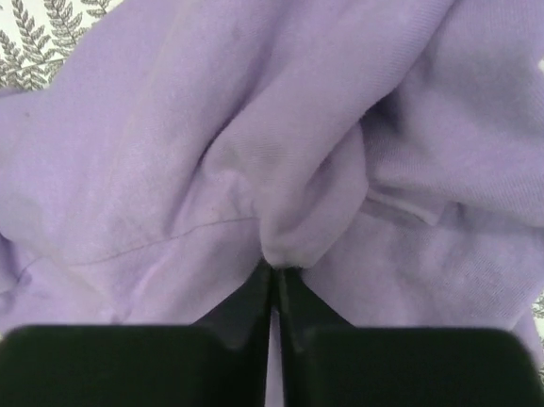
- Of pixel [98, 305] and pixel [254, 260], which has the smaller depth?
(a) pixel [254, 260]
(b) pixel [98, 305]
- a
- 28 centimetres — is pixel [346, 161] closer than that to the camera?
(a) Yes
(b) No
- a
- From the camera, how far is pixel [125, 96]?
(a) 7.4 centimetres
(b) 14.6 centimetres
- b
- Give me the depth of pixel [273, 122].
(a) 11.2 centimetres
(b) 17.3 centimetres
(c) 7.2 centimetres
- a
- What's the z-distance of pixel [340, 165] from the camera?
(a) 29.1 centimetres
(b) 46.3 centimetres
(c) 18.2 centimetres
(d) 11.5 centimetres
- d
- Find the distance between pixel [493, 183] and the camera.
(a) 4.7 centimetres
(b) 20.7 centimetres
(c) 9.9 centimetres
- c
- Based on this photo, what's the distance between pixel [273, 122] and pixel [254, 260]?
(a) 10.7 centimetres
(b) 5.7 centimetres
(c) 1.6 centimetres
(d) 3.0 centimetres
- b
